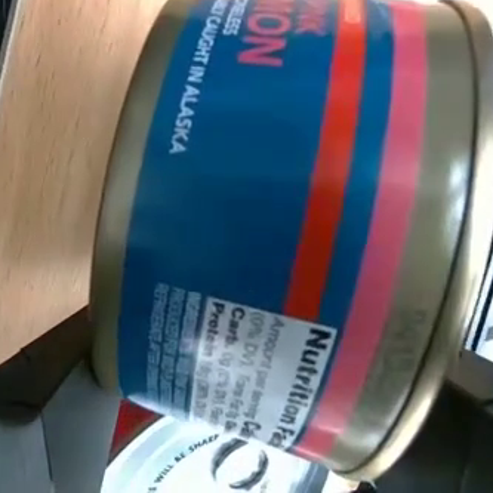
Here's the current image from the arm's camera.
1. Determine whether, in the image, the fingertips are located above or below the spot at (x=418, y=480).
Above
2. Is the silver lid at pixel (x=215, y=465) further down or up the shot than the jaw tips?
Down
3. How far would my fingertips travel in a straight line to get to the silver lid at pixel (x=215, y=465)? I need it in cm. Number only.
7.0
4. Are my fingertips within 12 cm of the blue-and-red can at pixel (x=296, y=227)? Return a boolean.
True
